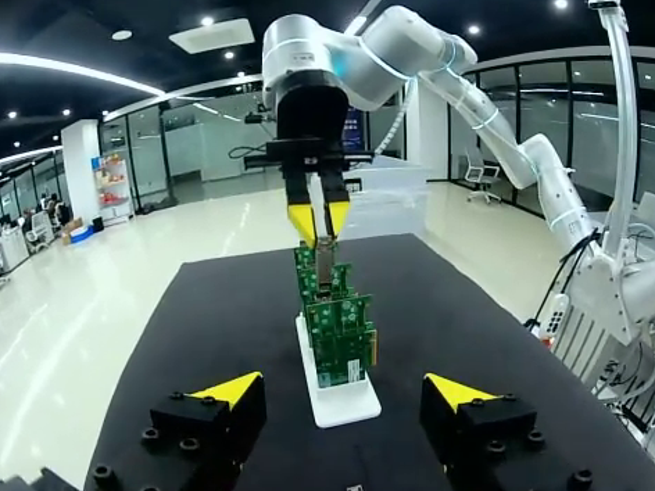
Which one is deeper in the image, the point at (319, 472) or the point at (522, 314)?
point at (522, 314)

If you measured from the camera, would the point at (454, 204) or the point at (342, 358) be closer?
point at (342, 358)

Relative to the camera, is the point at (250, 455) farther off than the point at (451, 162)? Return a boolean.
false

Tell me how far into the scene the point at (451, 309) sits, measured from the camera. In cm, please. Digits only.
49

